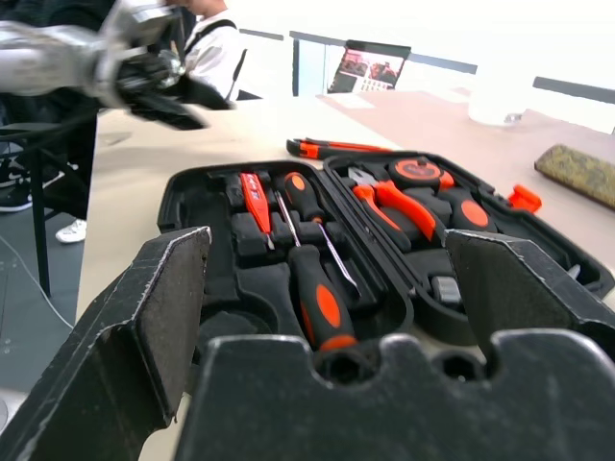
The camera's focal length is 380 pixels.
**how far away is point [113, 132] from the camera in this shot
No need to be exact. Don't use digits.**
twenty-one inches

**Does point [455, 102] or point [393, 328] sit farther from the camera?**
point [455, 102]

**Can you measure point [229, 154] to point [393, 328]? No need to be exact. Don't use digits.**
thirteen inches

**Tell me the distance from the viewpoint to point [562, 175]. No need to be exact. Don't use digits.**
seventeen inches

**what is distance between point [562, 175] and point [113, 132]
No need to be exact. Don't use digits.**
twenty-three inches

**When you look at this photo, can you tell me which of the two, point [186, 299] or point [232, 177], is positioned farther away from the camera that took it?**
point [232, 177]

